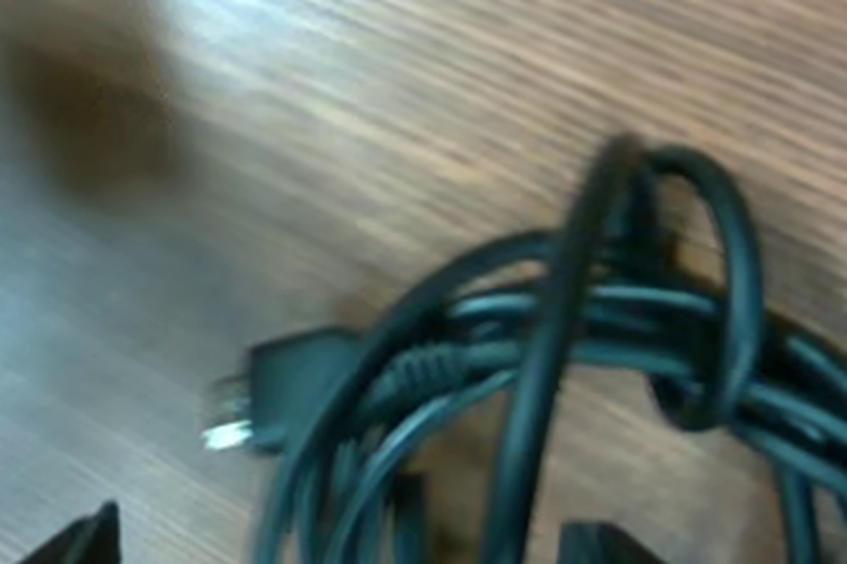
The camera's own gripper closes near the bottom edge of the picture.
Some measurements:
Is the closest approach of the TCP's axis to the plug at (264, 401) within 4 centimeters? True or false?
True.
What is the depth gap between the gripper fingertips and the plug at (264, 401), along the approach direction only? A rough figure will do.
0.06 meters.
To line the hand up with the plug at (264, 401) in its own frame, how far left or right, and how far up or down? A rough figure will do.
0.02 meters left / 0.02 meters down.
